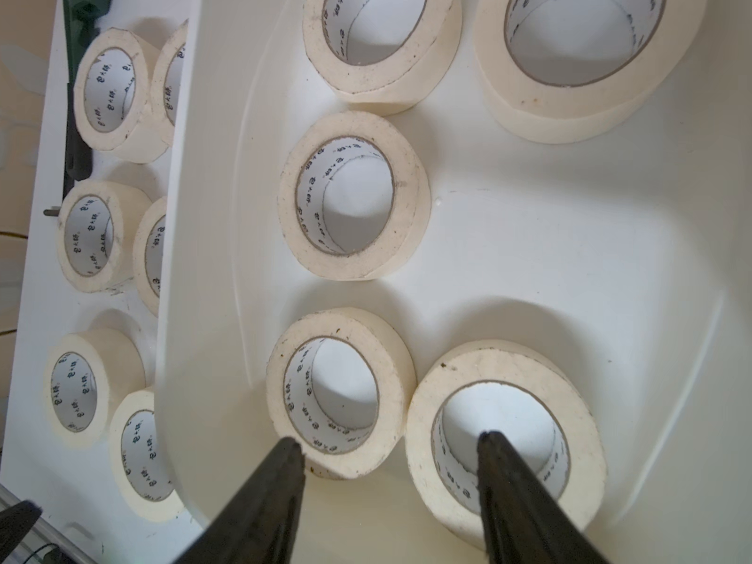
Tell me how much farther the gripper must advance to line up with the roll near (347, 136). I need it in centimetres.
Looks like 18.3 centimeters.

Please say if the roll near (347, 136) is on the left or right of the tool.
It's left for the roll near (347, 136).

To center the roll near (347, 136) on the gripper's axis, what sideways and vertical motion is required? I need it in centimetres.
Go 2.7 centimeters left and 7.1 centimeters up.

